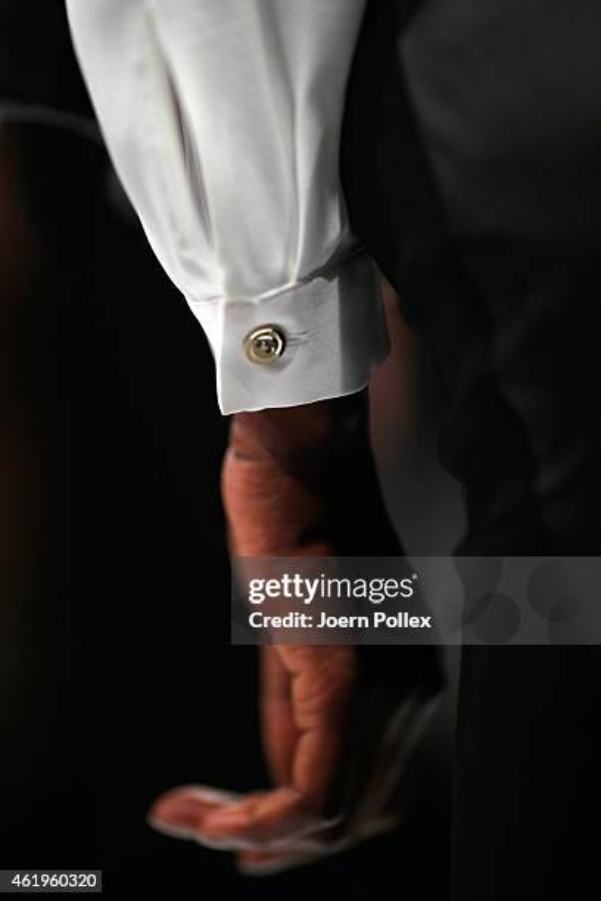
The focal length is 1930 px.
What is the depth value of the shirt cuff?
Depth: 32.2 inches.

